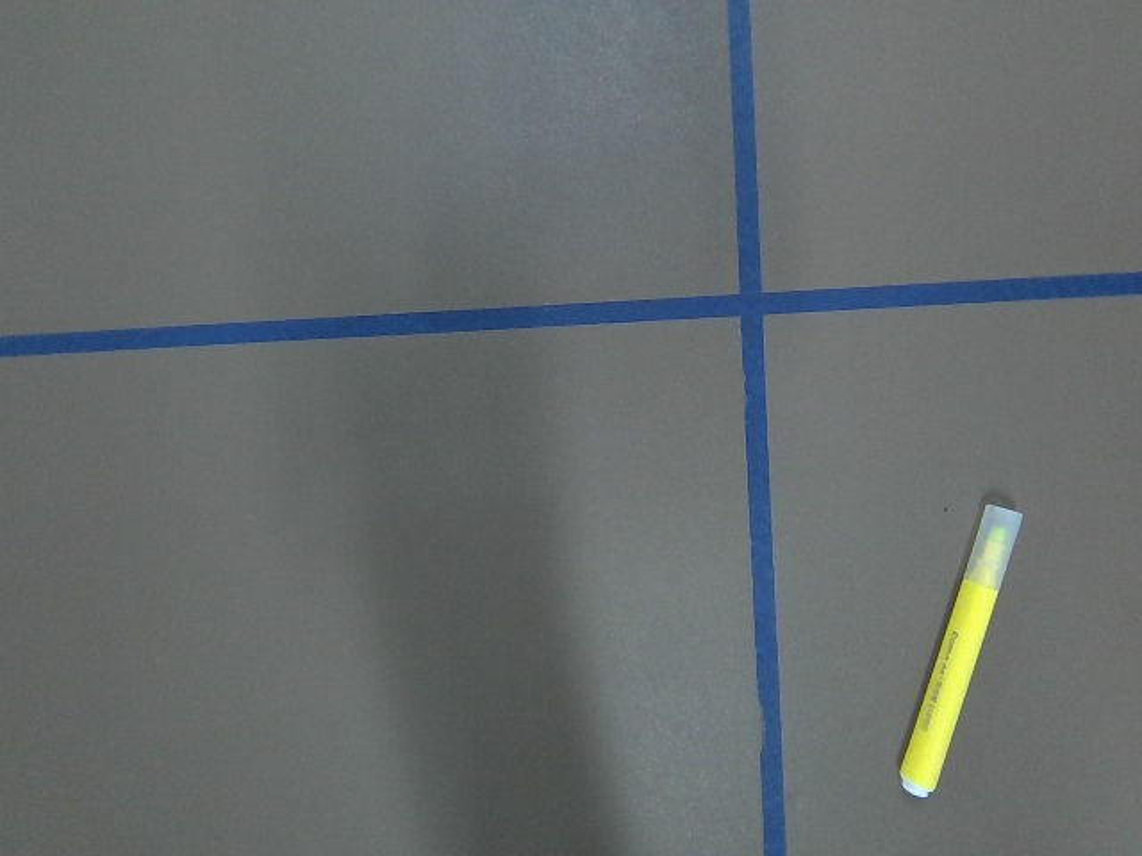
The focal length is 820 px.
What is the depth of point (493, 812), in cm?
38.9
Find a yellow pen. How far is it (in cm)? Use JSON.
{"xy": [962, 653], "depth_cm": 36.3}
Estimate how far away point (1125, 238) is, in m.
0.36
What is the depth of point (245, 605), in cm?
39.5
